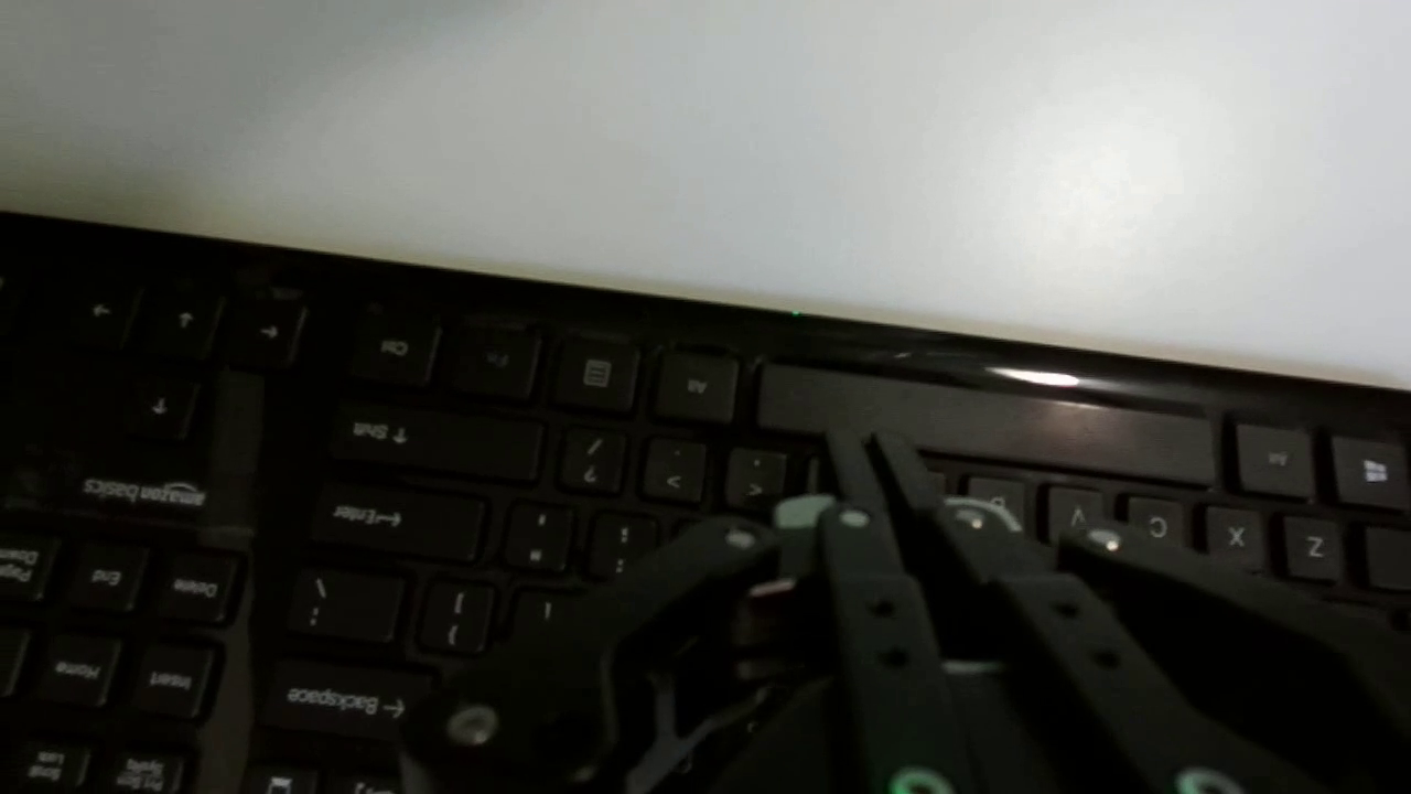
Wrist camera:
Could a parallel gripper set to 3.6 cm close around the space bar at (962, 422)?
yes
Next, the distance between the space bar at (962, 422) and the keyboard at (345, 453). Tell me briefly.
~14 cm
Give me a length estimate for the space bar at (962, 422). Tell me briefly.
11 cm.
